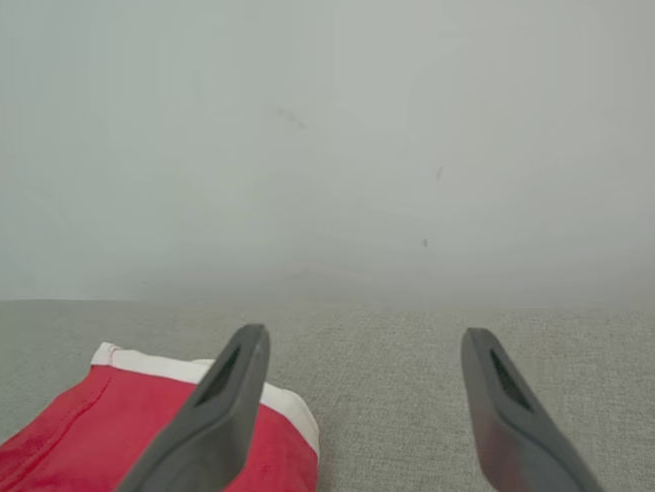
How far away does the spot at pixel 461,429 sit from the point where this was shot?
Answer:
The camera is 24.7 cm from the spot at pixel 461,429.
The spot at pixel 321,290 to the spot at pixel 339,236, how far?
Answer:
10.2 cm or so.
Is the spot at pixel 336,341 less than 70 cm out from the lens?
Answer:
Yep
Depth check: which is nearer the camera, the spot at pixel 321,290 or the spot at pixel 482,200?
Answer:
I'd say the spot at pixel 482,200.
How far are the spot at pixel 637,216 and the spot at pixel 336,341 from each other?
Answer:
Estimated: 36.0 cm.
